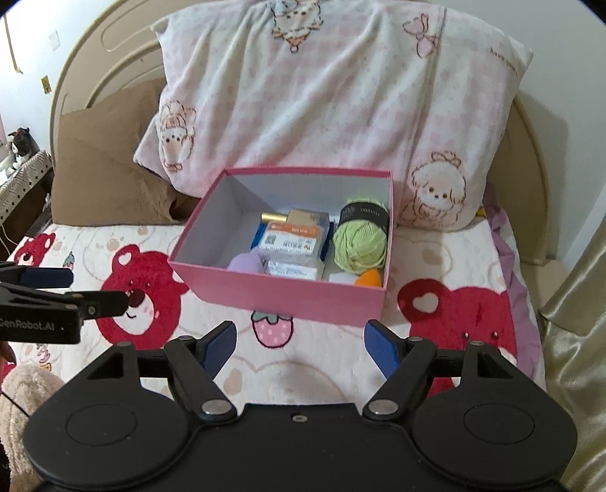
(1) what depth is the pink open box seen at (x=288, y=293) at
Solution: 33.2 centimetres
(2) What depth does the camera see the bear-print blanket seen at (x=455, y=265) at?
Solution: 38.8 centimetres
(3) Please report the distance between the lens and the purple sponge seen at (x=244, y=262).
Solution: 40.7 centimetres
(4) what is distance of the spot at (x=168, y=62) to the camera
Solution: 37.4 centimetres
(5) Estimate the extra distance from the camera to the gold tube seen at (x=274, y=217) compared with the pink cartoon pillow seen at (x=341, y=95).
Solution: 9.4 centimetres
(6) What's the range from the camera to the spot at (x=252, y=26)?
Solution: 32.0 centimetres
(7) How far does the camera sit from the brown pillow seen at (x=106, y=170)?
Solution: 53.2 centimetres
